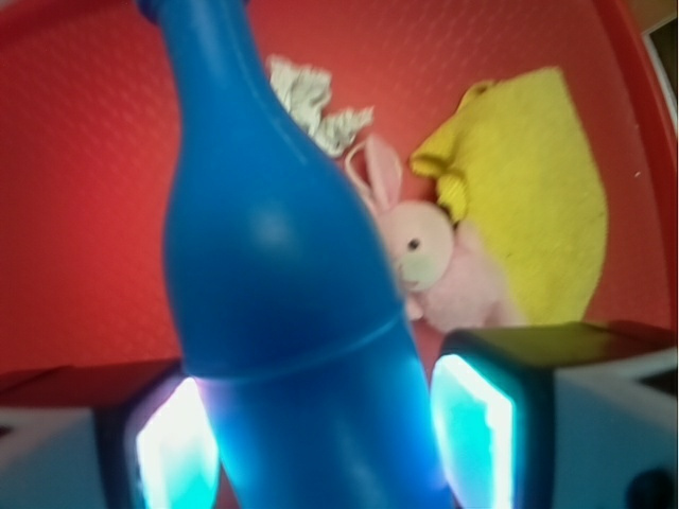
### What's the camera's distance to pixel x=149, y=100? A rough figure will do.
162 mm

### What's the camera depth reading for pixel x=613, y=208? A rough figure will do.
182 mm

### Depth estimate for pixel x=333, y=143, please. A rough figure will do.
155 mm

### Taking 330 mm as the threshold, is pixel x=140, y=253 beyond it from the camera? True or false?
False

